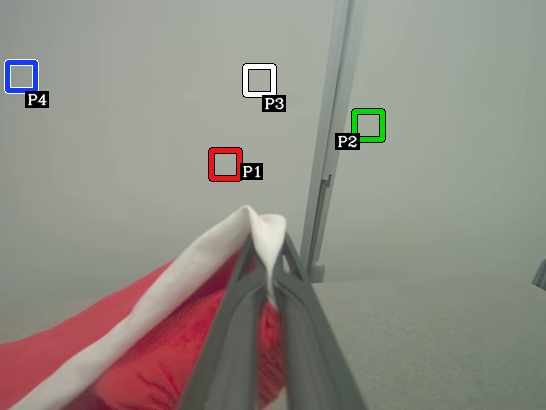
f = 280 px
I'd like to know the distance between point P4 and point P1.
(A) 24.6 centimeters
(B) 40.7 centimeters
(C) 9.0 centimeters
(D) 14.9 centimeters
B
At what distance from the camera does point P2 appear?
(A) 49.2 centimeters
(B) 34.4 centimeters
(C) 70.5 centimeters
C
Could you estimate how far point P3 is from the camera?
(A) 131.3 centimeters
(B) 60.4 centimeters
B
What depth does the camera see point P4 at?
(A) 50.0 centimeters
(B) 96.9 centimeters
A
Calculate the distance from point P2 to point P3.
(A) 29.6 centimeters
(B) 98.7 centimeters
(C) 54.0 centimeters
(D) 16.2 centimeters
A
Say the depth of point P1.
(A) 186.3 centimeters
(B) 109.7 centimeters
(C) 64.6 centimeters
C
